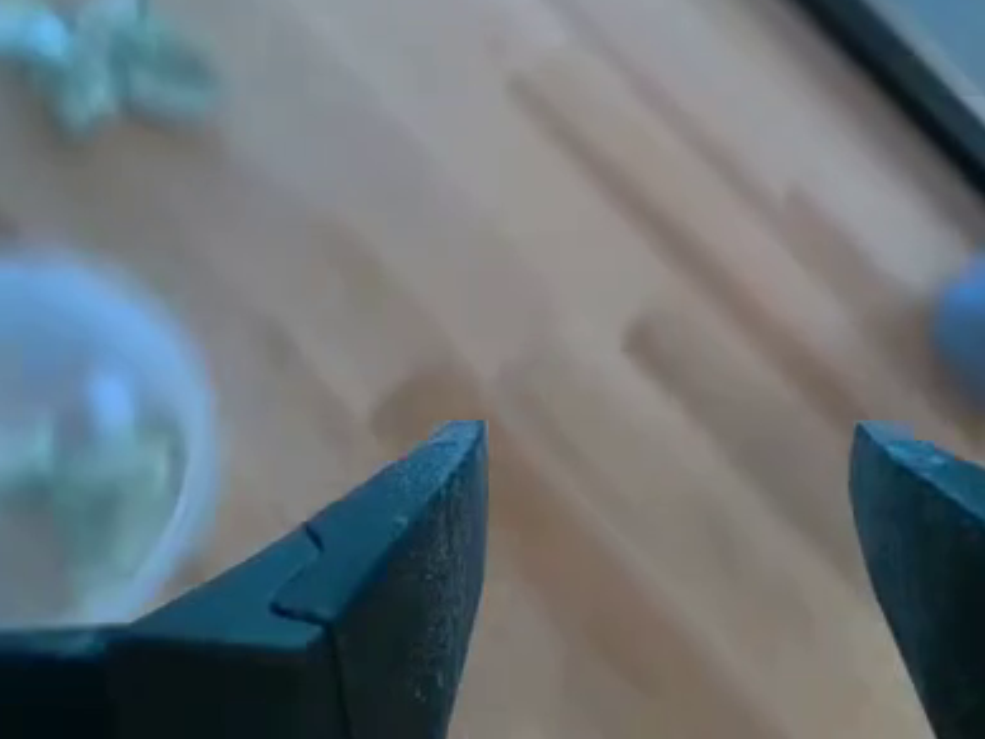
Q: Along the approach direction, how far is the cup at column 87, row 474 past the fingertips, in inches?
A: 5.6 inches
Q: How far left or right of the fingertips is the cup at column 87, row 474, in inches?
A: Left: 7.3 inches
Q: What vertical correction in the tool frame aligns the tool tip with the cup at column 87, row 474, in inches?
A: Down: 3.6 inches
